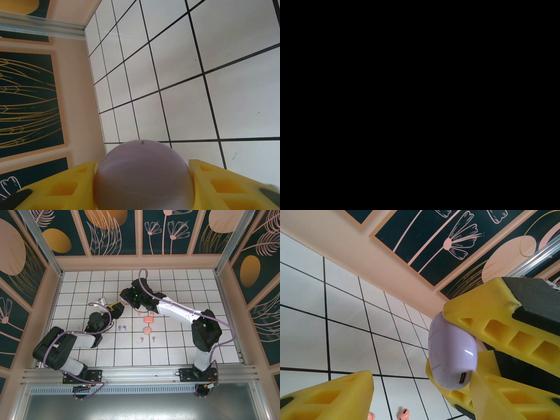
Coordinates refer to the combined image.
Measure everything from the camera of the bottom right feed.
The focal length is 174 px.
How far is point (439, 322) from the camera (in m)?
0.10
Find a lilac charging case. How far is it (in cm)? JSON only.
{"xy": [453, 350], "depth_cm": 8.9}
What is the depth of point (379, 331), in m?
0.41
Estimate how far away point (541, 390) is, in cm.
6.9
